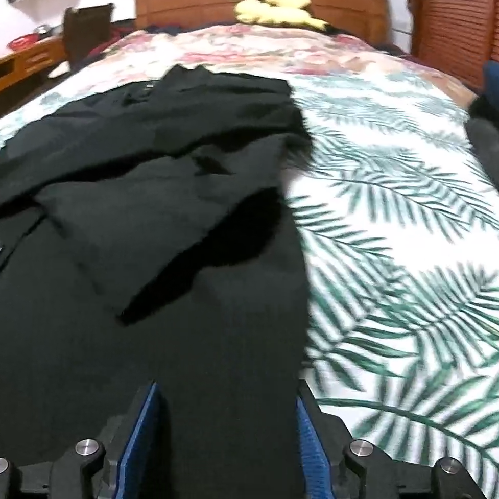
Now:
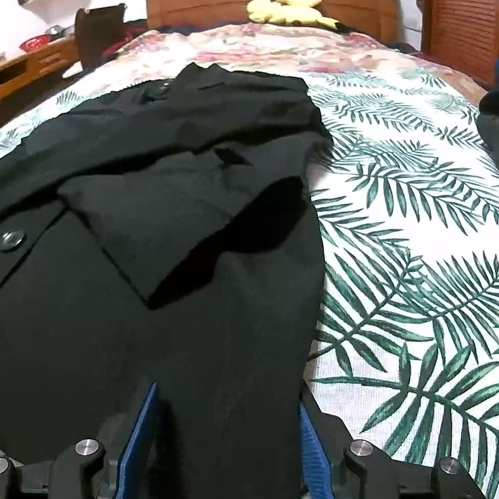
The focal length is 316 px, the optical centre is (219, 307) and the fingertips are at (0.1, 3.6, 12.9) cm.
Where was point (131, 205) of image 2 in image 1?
[104, 214]
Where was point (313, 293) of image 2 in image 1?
[292, 307]
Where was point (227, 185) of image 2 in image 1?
[205, 193]
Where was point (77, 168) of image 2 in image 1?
[55, 174]
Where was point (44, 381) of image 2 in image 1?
[18, 395]
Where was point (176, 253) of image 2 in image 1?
[151, 268]
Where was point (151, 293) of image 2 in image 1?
[125, 309]
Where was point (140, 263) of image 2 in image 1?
[114, 277]
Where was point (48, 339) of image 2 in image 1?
[22, 353]
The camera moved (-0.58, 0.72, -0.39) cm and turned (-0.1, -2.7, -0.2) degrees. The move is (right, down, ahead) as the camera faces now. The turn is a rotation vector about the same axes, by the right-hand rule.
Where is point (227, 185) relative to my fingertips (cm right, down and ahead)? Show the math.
Match in image 1: (205, 193)
Lens distortion: small
Corrected for the turn = (205, 193) rotated by (0.1, 2.7, 0.2) degrees = (220, 192)
Disparity in x = 220 - 227 = -7 px, too small to triangulate
Estimated depth ≈ 18.4 cm
Right of the camera ≈ 0.5 cm
Down from the camera ≈ -7.5 cm
Offset = (right, down, depth) - fingertips = (0.5, -7.5, 18.4) - (0.1, 3.6, 12.9) = (0.4, -11.1, 5.5) cm
Would the fingertips close on that exact spot? no
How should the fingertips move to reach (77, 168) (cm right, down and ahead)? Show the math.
Match in image 1: (55, 174)
Lens distortion: too large to triangulate
Estimated depth ≈ 23.3 cm
Right of the camera ≈ -12.3 cm
Down from the camera ≈ -12.0 cm
Offset = (right, down, depth) - fingertips = (-12.3, -12.0, 23.3) - (0.1, 3.6, 12.9) = (-12.4, -15.6, 10.4) cm
Would the fingertips close on that exact spot? no
